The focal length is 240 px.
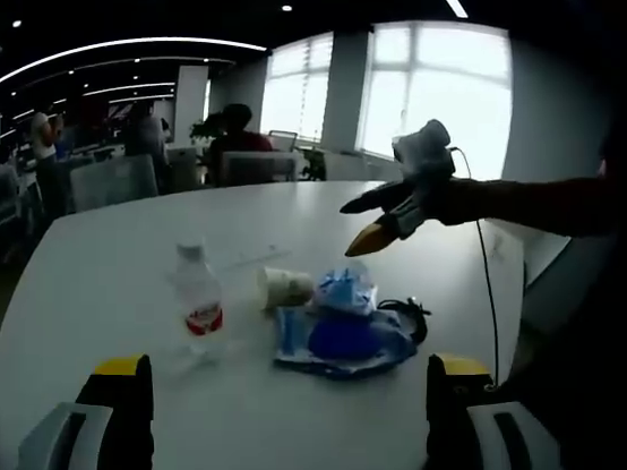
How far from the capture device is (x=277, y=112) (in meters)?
4.004

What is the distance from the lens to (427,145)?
26.2 centimetres

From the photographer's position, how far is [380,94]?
8.152 ft

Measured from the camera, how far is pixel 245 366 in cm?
30.1

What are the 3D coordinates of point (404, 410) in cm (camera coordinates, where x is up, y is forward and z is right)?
(-24.2, 25.2, 13.1)

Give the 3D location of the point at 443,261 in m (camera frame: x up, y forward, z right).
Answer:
(-0.074, 0.637, 0.385)

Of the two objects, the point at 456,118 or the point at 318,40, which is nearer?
the point at 456,118

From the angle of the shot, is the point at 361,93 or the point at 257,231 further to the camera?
the point at 361,93

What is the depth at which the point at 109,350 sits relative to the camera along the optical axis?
252 millimetres

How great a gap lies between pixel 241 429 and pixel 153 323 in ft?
0.796

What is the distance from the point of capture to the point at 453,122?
1.901m

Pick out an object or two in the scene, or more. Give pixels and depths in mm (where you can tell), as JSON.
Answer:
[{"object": "paper cup", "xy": [285, 287], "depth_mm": 393}, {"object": "black cable", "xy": [410, 316]}, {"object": "clear water bottle", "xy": [198, 304]}, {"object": "round white table", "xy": [99, 287], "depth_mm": 367}]

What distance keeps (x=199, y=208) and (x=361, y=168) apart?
165.8 cm

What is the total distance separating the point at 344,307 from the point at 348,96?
3.095 m

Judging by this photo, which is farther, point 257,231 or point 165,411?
point 257,231

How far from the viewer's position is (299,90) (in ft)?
11.401

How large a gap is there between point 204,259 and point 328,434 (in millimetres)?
260

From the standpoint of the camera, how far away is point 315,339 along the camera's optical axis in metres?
0.347
